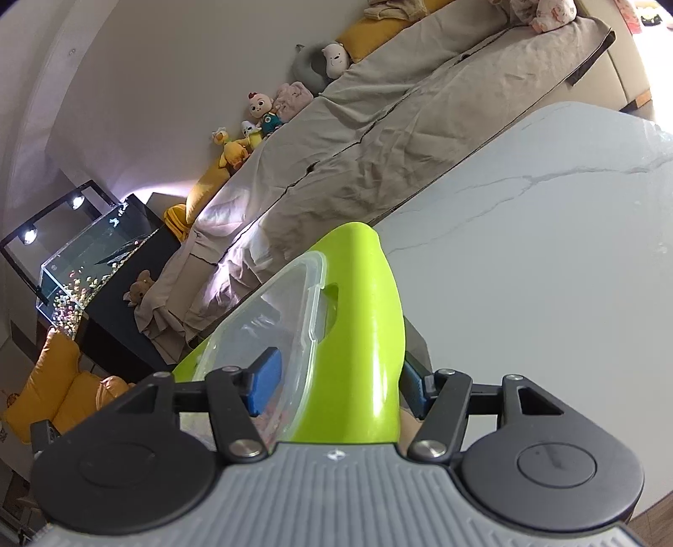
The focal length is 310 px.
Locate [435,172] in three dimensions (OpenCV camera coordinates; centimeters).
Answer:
(29.8, -33.5, 87.8)

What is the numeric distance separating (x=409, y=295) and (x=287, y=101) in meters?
1.464

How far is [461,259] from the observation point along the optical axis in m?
0.361

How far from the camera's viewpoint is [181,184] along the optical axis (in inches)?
70.72

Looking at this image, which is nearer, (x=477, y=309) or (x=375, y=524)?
(x=375, y=524)

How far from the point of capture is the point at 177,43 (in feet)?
4.104

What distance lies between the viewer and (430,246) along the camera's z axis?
1.398 ft

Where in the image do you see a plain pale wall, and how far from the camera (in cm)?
(169, 63), 132.2 cm

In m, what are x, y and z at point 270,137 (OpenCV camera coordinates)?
(-0.345, -0.749, 1.474)

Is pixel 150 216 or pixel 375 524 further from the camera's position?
pixel 150 216

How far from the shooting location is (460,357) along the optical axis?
0.270m

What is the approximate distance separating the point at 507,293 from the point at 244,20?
185.0 centimetres

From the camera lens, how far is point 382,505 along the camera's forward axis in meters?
0.044

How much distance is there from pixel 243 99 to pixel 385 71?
809 millimetres

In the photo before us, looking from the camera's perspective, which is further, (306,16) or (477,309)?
(306,16)

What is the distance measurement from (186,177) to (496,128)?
1.772 metres

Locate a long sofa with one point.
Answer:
[378, 126]

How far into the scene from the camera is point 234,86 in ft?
4.735

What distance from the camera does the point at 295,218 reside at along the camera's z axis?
3.456 ft
